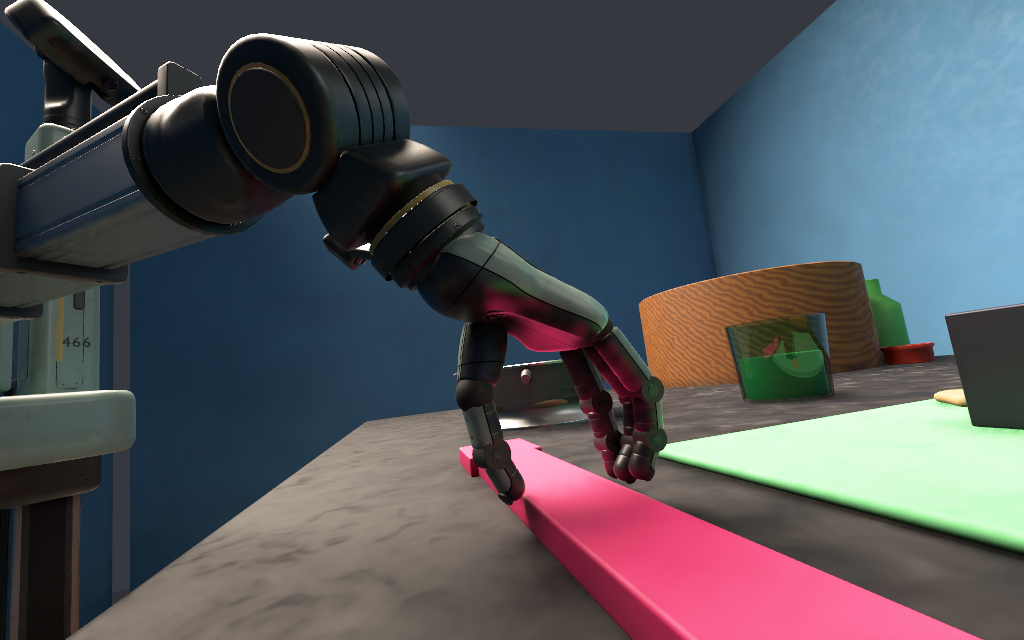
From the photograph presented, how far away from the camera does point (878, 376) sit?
928 mm

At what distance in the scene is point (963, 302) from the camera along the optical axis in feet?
5.509

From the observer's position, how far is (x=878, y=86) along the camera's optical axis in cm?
190.6

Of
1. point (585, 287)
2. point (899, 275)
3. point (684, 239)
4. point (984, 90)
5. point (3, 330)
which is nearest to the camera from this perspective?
point (3, 330)

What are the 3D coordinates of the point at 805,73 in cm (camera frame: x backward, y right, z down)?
(-222.9, 149.3, -125.4)

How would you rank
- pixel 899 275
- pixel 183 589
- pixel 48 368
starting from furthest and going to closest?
1. pixel 899 275
2. pixel 48 368
3. pixel 183 589

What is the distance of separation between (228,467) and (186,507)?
23.9 cm

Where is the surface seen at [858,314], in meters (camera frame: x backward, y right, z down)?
(-1.208, 0.955, -0.015)

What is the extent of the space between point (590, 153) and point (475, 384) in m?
2.923

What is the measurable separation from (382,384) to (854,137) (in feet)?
8.501

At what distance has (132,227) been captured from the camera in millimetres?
283

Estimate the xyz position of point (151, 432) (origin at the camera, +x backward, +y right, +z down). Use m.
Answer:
(-2.089, -1.718, 0.536)

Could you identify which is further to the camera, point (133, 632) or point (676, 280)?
point (676, 280)

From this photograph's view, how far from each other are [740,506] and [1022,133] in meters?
2.158

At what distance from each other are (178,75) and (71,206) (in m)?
0.109

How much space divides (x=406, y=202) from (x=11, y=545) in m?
0.986

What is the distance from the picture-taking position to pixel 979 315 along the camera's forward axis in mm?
316

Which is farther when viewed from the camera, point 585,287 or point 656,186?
point 656,186

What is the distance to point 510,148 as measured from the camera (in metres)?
2.756

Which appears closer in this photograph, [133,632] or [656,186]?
[133,632]

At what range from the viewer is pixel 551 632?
14.6 centimetres

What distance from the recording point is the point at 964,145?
163.8 centimetres

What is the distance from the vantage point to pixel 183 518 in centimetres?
206.4
